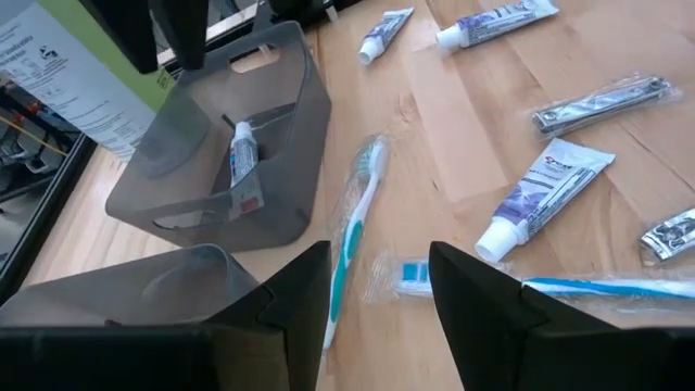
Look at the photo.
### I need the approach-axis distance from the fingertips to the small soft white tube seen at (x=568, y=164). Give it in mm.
112 millimetres

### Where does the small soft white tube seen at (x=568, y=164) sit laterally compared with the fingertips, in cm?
right 12.3 centimetres

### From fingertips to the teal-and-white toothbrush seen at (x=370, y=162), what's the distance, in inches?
6.7 inches

